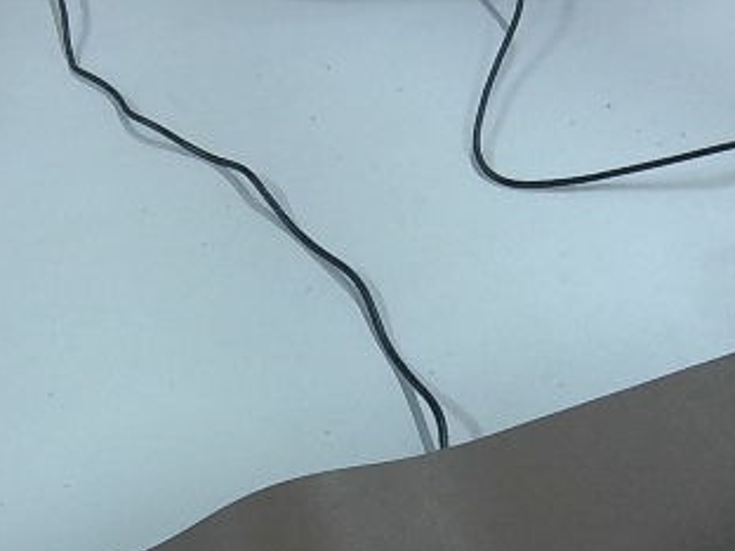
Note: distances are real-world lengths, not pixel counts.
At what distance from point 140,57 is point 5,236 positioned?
141 mm

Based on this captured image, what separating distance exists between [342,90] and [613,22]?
0.473ft

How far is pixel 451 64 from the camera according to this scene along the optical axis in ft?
1.922

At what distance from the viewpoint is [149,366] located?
489 millimetres

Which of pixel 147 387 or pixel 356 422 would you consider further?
pixel 147 387

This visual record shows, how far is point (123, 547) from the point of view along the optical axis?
428mm

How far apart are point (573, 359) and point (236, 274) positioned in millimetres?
164

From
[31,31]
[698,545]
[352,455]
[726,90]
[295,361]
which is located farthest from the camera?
[31,31]

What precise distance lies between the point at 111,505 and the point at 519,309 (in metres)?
0.191

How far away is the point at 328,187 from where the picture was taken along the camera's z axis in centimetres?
54.4

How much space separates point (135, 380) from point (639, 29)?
31.2cm

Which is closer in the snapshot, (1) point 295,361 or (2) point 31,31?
(1) point 295,361

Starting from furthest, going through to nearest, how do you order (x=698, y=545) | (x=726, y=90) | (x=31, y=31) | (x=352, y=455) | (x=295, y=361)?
(x=31, y=31) → (x=726, y=90) → (x=295, y=361) → (x=352, y=455) → (x=698, y=545)

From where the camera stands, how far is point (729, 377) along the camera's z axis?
311mm

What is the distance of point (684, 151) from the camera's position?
20.43 inches

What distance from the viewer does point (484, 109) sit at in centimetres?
55.2

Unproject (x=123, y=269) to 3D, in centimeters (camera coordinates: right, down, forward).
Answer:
(-11.8, -0.3, 53.1)

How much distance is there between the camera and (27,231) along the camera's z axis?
0.561 metres

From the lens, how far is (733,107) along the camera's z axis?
20.94 inches

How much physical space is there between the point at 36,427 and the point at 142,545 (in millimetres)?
84

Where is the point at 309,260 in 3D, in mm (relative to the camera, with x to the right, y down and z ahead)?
(-27, -7, 515)

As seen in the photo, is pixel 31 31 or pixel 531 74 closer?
pixel 531 74

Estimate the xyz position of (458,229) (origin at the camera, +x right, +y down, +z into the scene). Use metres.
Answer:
(0.042, -0.021, 0.511)
